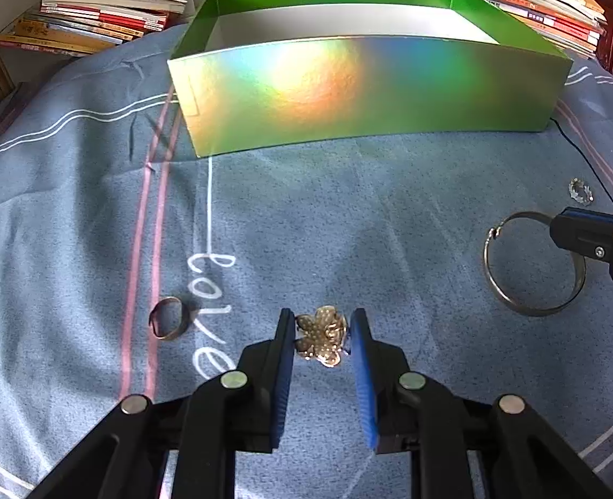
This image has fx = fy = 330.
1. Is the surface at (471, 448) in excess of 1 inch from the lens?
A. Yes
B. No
A
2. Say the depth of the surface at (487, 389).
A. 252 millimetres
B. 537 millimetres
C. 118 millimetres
C
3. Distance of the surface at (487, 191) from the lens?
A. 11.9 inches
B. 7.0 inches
B
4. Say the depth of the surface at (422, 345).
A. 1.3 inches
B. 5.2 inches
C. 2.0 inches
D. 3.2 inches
B
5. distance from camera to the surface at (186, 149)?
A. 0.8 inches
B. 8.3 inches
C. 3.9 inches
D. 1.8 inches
B
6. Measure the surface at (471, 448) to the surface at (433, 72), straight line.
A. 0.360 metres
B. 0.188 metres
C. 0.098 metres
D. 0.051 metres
B
